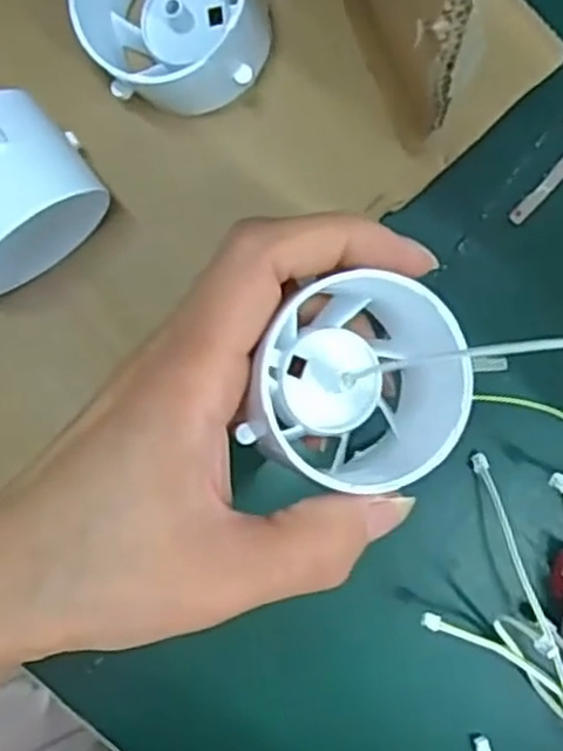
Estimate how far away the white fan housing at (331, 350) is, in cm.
20.1
